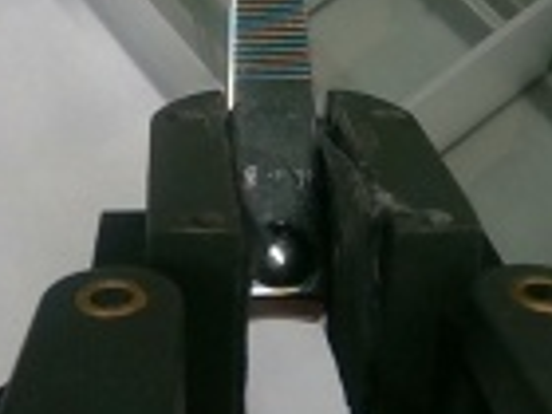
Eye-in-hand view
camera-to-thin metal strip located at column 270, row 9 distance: 10.8 centimeters
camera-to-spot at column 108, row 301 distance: 7.6 centimeters
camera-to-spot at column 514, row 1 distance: 20.0 centimeters
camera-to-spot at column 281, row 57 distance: 10.5 centimeters
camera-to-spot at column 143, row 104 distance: 20.5 centimeters
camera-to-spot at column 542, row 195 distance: 19.3 centimeters
